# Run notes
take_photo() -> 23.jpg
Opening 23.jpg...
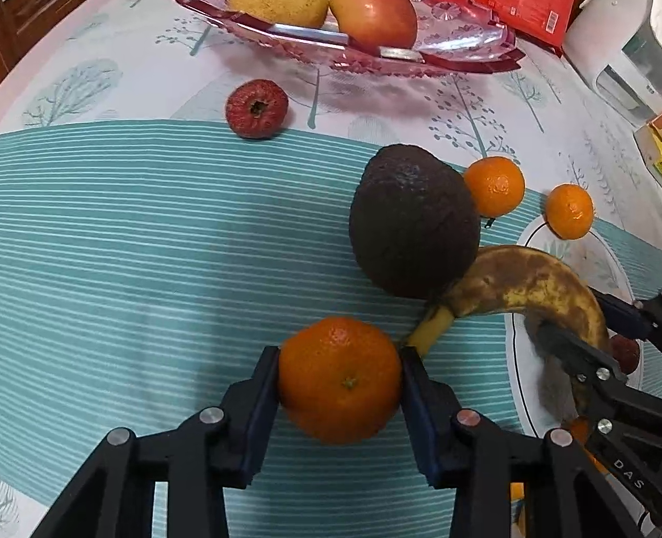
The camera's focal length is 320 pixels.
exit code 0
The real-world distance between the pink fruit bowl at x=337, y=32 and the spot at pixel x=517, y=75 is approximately 309mm.
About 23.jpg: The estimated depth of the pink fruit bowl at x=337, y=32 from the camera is 115mm.
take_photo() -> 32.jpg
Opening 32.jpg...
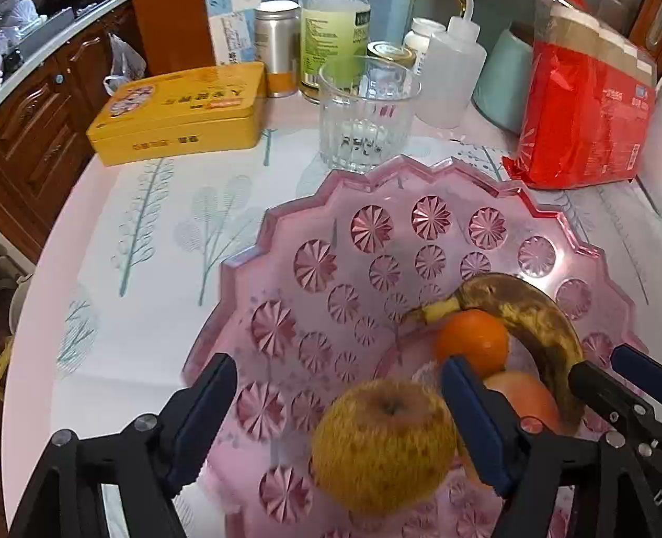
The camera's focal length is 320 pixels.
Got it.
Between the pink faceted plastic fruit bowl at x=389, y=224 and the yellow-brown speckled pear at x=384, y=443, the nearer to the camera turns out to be the yellow-brown speckled pear.
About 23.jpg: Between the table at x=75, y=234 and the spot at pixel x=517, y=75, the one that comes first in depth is the table at x=75, y=234.
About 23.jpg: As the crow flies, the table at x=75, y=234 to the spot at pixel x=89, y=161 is 49mm.
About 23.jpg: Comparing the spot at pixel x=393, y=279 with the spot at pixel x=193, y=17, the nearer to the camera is the spot at pixel x=393, y=279.
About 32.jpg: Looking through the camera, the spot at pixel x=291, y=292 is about 171mm away.
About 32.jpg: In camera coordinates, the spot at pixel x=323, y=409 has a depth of 169mm.
